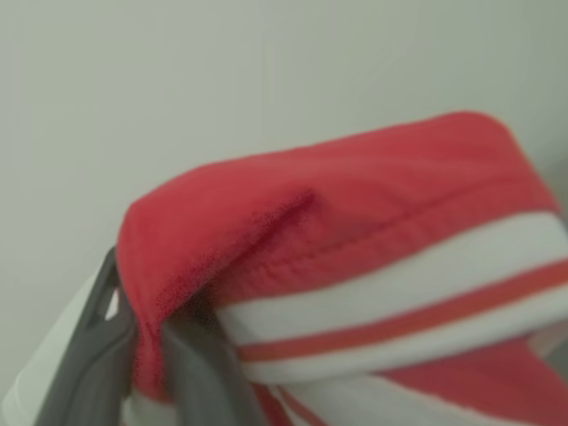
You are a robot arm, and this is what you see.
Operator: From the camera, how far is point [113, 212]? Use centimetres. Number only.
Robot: 40.9
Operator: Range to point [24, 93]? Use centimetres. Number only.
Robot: 33.1
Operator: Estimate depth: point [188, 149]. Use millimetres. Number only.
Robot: 432
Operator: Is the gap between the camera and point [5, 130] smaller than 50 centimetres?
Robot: Yes
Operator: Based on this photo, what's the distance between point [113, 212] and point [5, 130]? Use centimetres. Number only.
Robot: 11.9
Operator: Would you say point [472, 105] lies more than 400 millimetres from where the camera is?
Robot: Yes
